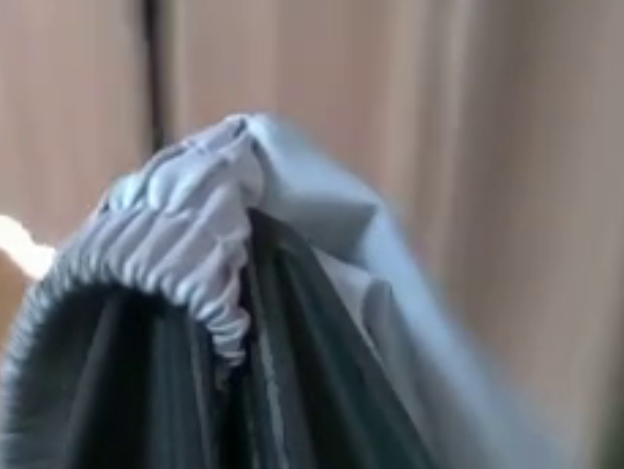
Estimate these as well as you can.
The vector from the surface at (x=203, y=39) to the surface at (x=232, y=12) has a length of 56 millimetres.
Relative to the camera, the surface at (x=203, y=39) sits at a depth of 955 millimetres.
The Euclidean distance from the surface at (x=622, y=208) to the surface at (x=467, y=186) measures 137 millimetres.
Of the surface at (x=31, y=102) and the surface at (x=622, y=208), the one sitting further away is the surface at (x=31, y=102).
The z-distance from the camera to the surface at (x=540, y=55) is 754 millimetres.
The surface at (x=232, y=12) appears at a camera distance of 916 millimetres.
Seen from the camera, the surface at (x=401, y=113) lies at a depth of 861 millimetres.
